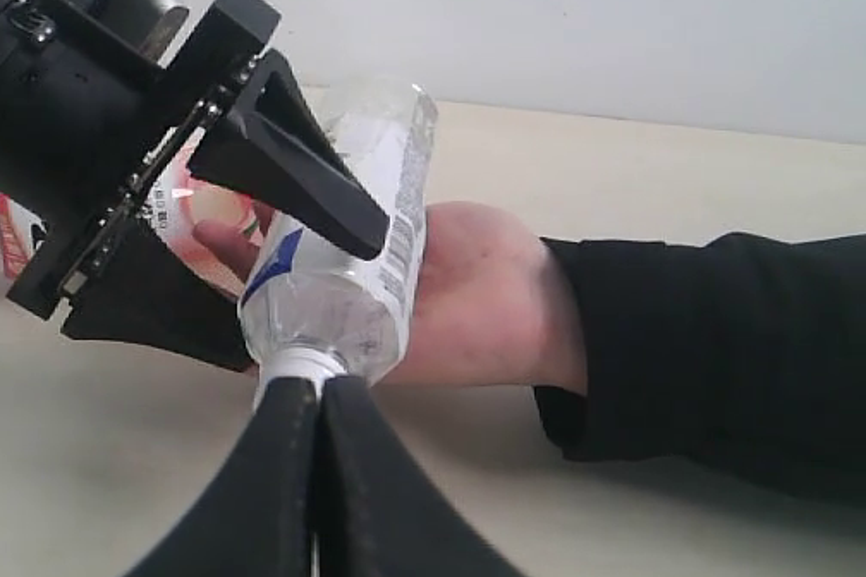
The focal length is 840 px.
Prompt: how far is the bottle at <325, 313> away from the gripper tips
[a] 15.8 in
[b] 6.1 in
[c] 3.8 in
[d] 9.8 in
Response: [c]

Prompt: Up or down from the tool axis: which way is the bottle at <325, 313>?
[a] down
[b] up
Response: [a]

